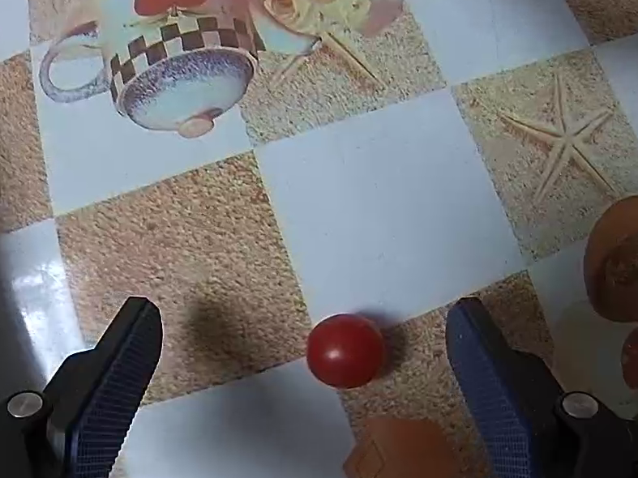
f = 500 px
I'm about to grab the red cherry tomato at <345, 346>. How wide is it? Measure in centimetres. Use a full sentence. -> The real width of the red cherry tomato at <345, 346> is roughly 1.9 centimetres.
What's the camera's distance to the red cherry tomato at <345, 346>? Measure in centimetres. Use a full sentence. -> Looking through the camera, the red cherry tomato at <345, 346> is about 11.6 centimetres away.
